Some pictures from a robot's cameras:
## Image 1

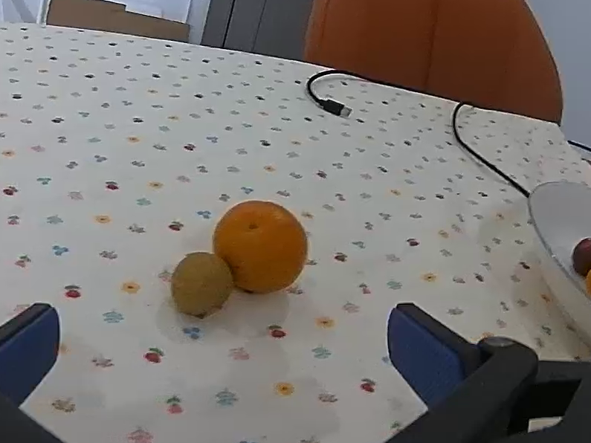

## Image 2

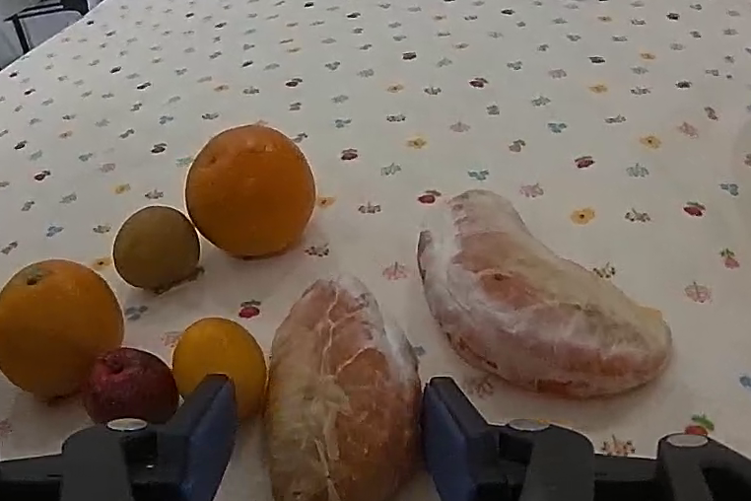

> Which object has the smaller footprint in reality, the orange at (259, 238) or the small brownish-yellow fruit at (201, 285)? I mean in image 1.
The small brownish-yellow fruit.
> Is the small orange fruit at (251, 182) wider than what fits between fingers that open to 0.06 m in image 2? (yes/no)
No.
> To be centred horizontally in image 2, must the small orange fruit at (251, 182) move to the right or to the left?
Right.
